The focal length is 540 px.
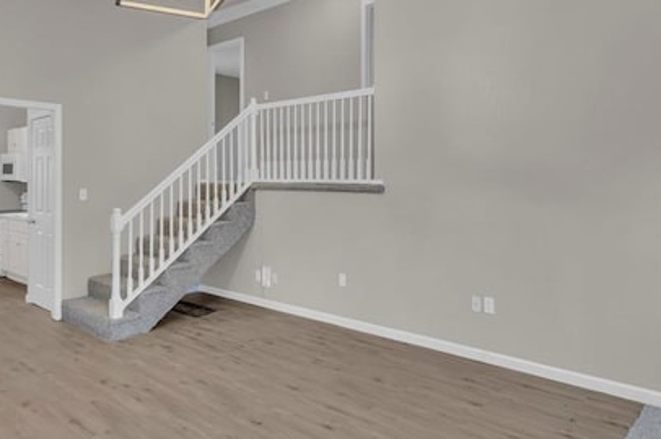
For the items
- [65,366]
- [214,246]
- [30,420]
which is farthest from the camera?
[214,246]

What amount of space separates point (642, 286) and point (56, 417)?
367 cm

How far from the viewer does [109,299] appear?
17.3ft

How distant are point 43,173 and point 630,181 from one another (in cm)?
559

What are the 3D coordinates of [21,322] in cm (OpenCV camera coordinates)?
(-306, 102, 546)

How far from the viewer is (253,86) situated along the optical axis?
7.69 meters

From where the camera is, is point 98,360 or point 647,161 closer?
point 647,161

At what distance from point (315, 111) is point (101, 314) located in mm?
3240

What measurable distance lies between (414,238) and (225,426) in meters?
2.20

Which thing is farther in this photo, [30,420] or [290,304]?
[290,304]

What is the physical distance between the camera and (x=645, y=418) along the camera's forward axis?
10.4 feet

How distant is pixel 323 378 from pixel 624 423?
1.91 metres

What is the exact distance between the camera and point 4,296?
6646 mm

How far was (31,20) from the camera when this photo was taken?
522cm

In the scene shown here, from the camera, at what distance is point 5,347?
467 cm

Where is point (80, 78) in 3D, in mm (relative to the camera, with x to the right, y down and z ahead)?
(-2600, -1473, 5567)

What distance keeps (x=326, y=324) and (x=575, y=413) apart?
256cm

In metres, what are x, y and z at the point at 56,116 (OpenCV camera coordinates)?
(-2.79, -1.06, 5.47)

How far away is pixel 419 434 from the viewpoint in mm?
3022

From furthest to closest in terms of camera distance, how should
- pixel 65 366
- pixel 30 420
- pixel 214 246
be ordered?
pixel 214 246 → pixel 65 366 → pixel 30 420

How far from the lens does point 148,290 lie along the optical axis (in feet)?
16.8

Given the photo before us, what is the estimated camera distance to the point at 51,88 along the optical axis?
212 inches

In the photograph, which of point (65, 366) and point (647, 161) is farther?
point (65, 366)
